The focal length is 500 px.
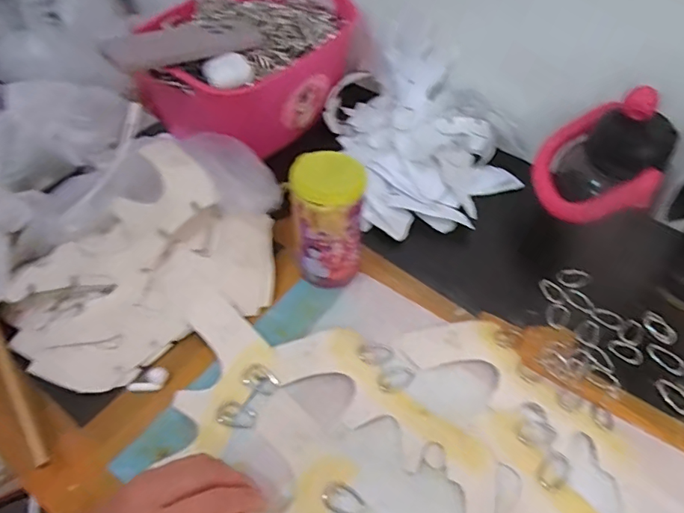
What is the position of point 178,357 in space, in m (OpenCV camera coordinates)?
(-0.149, 0.092, 0.472)

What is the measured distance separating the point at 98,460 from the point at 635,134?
550 mm

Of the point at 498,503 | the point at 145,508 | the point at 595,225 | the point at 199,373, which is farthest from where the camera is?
the point at 595,225

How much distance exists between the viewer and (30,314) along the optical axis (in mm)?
470

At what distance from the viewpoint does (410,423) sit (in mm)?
426

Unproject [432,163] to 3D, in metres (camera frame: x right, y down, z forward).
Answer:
(0.108, -0.111, 0.595)

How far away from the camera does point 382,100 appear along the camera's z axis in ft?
2.26

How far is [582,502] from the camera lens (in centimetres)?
38.6

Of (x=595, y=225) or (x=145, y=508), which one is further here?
(x=595, y=225)

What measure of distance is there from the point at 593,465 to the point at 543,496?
5.4 cm

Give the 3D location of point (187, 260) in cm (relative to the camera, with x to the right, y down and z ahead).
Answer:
(-14.9, 0.4, 49.5)

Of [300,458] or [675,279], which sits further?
[675,279]

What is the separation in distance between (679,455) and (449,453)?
0.20m

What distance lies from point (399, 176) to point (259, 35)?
239mm

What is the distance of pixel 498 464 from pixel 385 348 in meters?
0.14

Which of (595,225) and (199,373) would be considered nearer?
(199,373)

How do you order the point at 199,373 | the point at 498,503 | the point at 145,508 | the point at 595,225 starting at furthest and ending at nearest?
the point at 595,225 > the point at 199,373 > the point at 498,503 > the point at 145,508

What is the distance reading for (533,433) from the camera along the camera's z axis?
42.2cm

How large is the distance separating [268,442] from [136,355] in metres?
0.15

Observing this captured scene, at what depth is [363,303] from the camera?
1.657 feet

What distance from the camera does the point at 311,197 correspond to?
429 mm

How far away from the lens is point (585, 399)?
0.44m

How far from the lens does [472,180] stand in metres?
0.60
